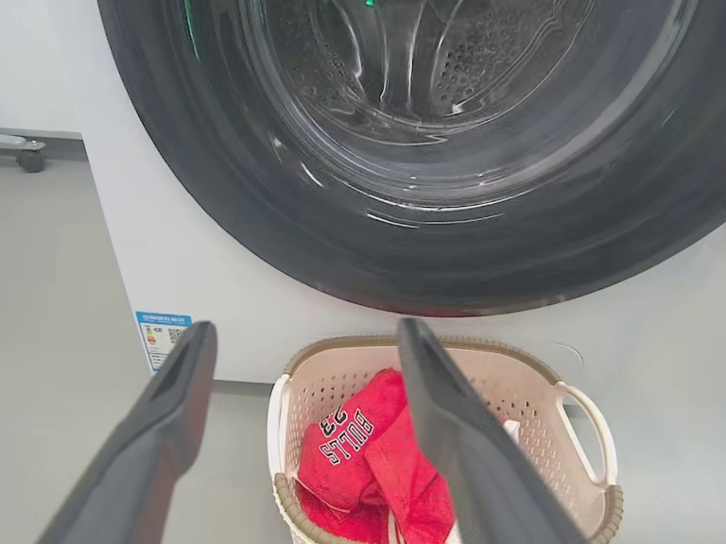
Q: Is the point at x=50, y=353 in front of the point at x=115, y=123, as seen from the camera?
A: no
Q: Tell me how far it is between the point at x=50, y=353 and the point at x=117, y=105. [millimetres]
A: 347
Q: how far apart the point at x=629, y=6 and the point at x=115, y=123
[millimetres]
A: 385
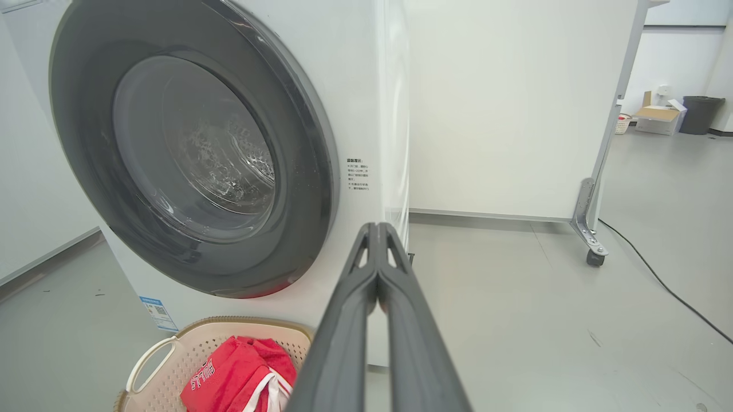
Q: Is the point at x=633, y=150 in front of the point at x=248, y=352, as seen from the camera?
A: no
Q: Tell me how far it is between the point at x=291, y=253 and the point at x=248, y=352. [millimetres]
A: 225
Q: how far apart the point at x=575, y=22 and the point at x=482, y=199
[millimetres]
A: 550
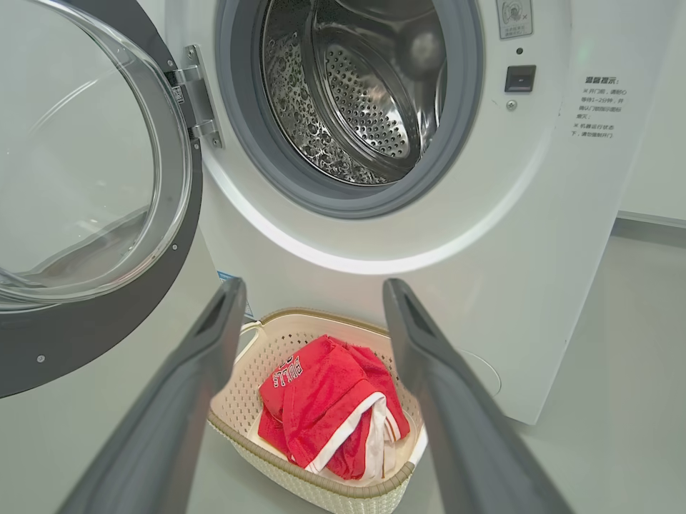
Q: Is the point at x=655, y=80 in front of the point at x=373, y=226, as seen from the camera?
A: yes
Q: Tell me how far it is between the point at x=655, y=80 and the point at x=295, y=403. [millimetres]
A: 483
Q: how far apart the point at x=373, y=226 and the point at x=473, y=160
[millimetres]
A: 143
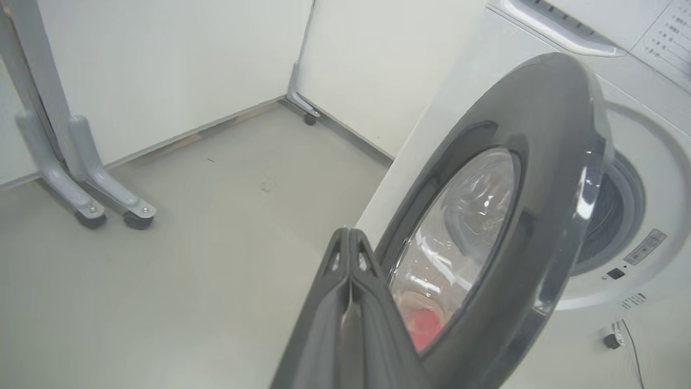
Q: Is the point at x=483, y=53 in front of the point at x=623, y=201, as seen from the camera?
A: yes
Q: Tell me how far it is between the point at x=263, y=353 and the point at x=623, y=201. [millimetres]
A: 719
Q: how far apart the point at x=205, y=292 and the point at x=478, y=69
[millimetres]
A: 654
